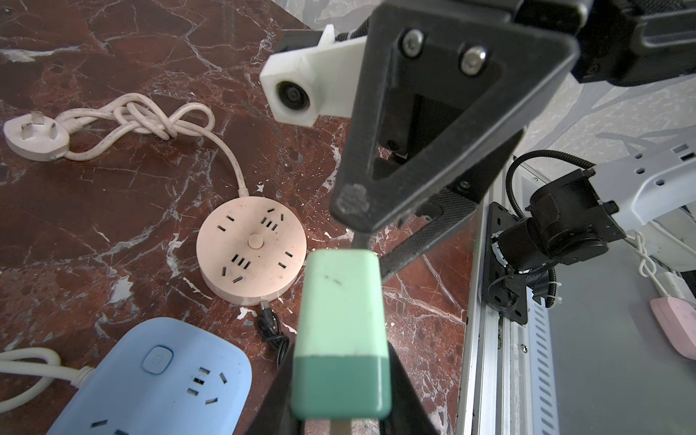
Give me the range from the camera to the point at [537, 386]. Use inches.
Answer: Approximately 12 in.
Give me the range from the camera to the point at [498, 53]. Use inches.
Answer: Approximately 3 in.
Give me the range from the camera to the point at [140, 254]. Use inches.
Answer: Approximately 9 in.
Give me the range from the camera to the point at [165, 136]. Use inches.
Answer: Approximately 11 in.
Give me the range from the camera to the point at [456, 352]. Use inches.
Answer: Approximately 12 in.
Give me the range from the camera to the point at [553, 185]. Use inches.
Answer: Approximately 12 in.
